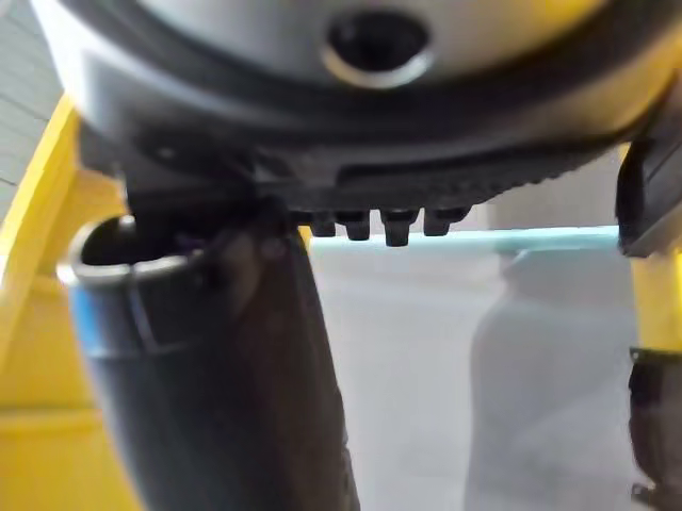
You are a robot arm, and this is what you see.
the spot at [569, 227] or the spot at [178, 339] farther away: The spot at [569, 227]
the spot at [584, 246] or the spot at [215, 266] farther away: The spot at [584, 246]
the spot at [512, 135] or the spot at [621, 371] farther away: The spot at [621, 371]
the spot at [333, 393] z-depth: 6.7 centimetres
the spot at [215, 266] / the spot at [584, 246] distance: 14.1 centimetres
